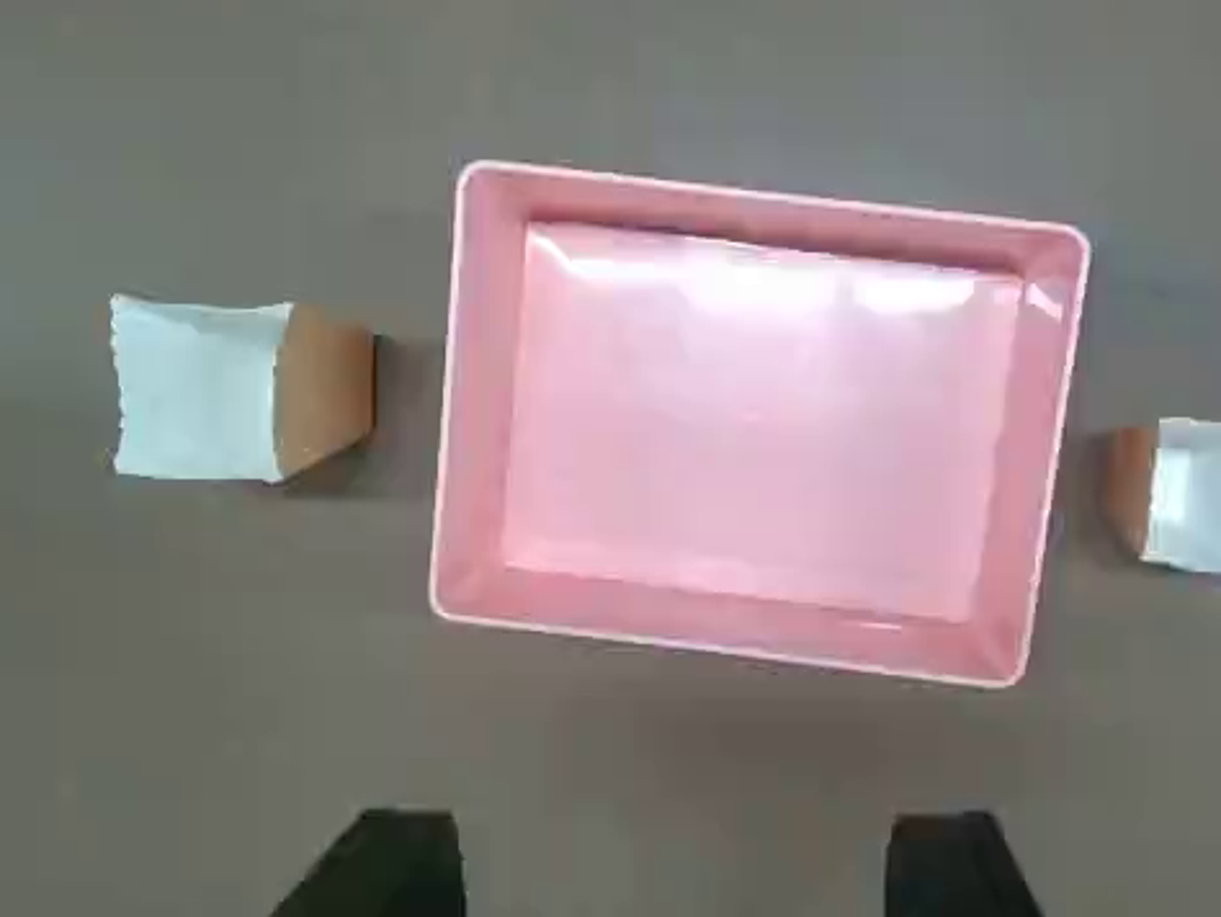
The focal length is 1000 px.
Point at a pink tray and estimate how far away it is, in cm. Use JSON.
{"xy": [756, 421], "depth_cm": 61.0}
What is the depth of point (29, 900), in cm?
68.3
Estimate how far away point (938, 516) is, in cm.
61.3
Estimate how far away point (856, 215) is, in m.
0.502
